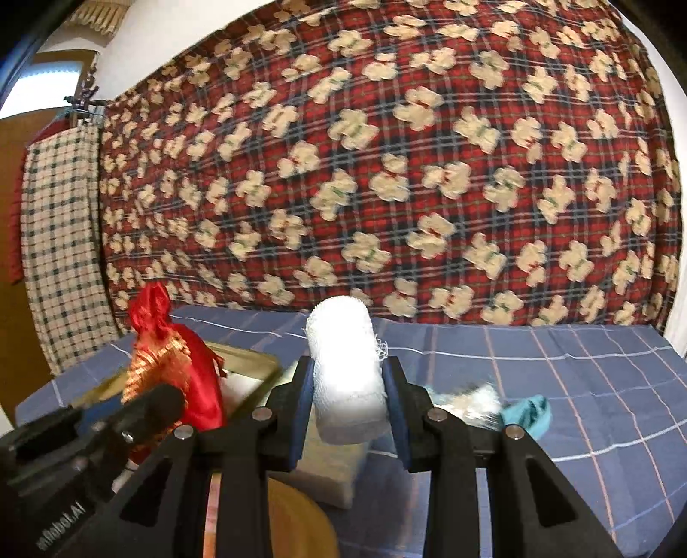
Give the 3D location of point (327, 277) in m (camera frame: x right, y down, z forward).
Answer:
(-0.034, -0.031, 0.465)

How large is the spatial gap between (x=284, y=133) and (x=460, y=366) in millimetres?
454

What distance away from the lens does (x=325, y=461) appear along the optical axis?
14.4cm

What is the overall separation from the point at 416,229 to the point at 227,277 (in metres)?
0.402

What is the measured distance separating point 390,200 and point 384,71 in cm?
22.5

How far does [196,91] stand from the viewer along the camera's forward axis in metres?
0.404

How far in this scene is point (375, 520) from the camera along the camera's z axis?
5.38 inches

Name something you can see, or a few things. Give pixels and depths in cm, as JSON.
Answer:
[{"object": "blue checked cloth", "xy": [558, 378], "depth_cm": 24.5}, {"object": "white gauze roll", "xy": [346, 369], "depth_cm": 10.8}, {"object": "white block", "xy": [331, 468], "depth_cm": 13.9}, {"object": "teal fabric", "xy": [526, 414], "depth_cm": 17.8}]

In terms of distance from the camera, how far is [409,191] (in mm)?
373

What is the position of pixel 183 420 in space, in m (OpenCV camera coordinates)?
(-0.080, 0.061, 0.101)

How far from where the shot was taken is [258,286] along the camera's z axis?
518 mm

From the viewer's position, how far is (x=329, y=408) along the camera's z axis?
3.89 inches

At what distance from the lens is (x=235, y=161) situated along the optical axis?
423mm

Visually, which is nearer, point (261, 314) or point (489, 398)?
point (489, 398)

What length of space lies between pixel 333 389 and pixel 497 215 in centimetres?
38.4

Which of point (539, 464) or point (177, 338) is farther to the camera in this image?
point (177, 338)

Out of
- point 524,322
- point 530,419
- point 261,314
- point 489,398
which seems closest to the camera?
point 530,419

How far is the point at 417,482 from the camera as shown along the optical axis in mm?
165
